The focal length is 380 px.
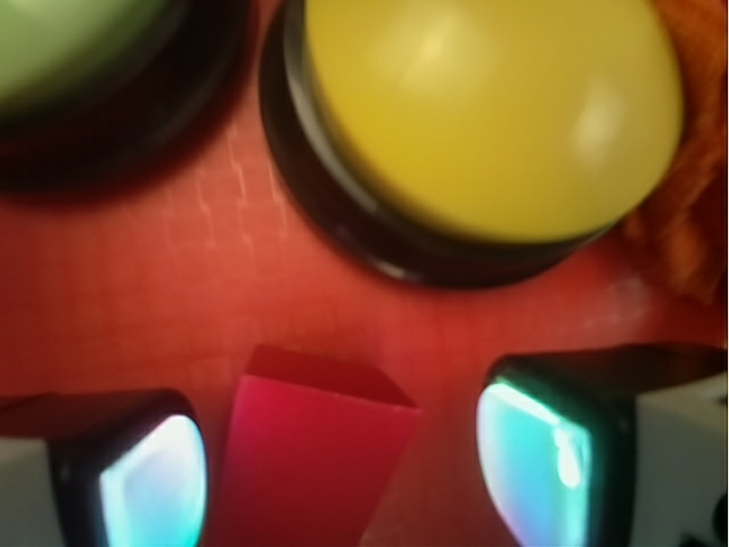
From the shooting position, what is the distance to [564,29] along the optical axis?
58 millimetres

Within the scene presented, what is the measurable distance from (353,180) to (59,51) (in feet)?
0.166

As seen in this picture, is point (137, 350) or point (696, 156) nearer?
point (696, 156)

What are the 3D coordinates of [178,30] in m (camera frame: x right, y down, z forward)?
(-0.030, -0.044, 0.063)

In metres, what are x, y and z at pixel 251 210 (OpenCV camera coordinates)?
(-0.023, -0.016, 0.089)

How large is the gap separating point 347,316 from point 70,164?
0.219 ft

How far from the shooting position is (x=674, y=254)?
0.253 ft

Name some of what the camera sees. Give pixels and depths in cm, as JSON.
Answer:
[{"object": "yellow button", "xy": [484, 114], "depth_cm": 5.7}, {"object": "block", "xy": [310, 462], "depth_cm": 6.4}]

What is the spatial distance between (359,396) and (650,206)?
2.84 inches

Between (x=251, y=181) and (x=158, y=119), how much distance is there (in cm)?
2.4

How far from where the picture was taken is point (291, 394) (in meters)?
0.062

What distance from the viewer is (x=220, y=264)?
8.9cm

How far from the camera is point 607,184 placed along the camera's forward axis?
0.195 ft

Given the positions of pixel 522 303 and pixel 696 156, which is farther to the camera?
pixel 522 303

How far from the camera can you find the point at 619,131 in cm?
5.9

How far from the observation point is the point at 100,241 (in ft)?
0.284

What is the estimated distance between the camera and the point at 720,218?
0.231 feet
